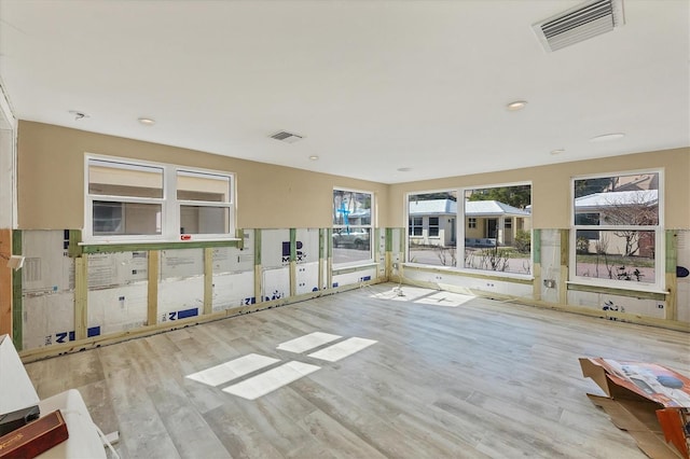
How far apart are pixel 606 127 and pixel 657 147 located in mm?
1563

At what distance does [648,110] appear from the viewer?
2688 millimetres

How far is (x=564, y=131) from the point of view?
3.31 meters

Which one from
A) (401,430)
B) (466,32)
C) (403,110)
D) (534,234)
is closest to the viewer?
(466,32)

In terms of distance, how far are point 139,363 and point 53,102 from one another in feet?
8.39

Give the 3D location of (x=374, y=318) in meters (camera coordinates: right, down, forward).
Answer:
(0.45, 1.35, 4.47)

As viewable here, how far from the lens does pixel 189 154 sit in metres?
4.17

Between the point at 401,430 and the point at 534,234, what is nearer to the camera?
the point at 401,430

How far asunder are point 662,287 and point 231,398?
570cm

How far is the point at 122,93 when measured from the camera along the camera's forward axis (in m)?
2.41

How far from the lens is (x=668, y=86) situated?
2227mm

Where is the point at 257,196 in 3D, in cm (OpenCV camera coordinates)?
(-146, -55, 491)

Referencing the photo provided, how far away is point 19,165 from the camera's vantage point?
3000 mm

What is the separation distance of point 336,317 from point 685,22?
430 centimetres

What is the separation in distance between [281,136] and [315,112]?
0.86 metres

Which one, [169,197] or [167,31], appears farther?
[169,197]

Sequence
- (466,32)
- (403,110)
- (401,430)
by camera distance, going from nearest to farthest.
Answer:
(466,32) < (401,430) < (403,110)

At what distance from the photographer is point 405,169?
5.55 meters

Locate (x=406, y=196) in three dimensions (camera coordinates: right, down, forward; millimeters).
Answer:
(1496, -794, 7105)

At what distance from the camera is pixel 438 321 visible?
14.2ft

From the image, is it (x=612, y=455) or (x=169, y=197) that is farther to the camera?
(x=169, y=197)

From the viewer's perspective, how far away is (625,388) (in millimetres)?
2264

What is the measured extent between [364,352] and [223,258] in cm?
259
